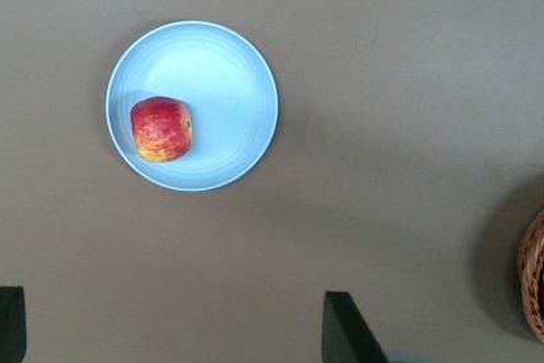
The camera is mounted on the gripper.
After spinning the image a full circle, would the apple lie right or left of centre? left
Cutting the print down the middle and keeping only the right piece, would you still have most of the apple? no
